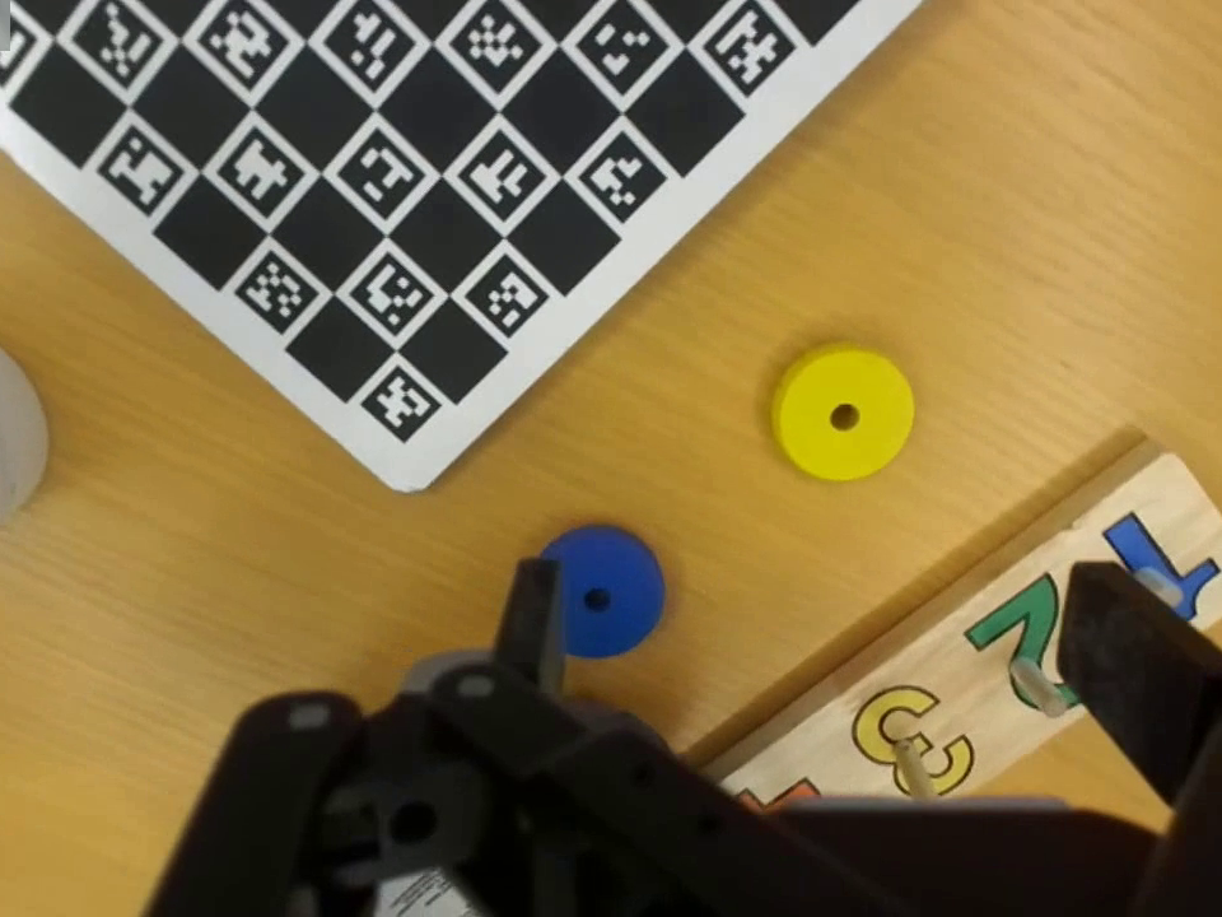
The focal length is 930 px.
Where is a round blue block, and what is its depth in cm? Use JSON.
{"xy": [623, 606], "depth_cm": 26.0}
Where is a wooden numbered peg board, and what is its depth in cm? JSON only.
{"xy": [992, 650], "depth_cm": 26.2}
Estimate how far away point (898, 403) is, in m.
0.240
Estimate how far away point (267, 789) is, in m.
0.095
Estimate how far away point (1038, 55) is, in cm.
22.1
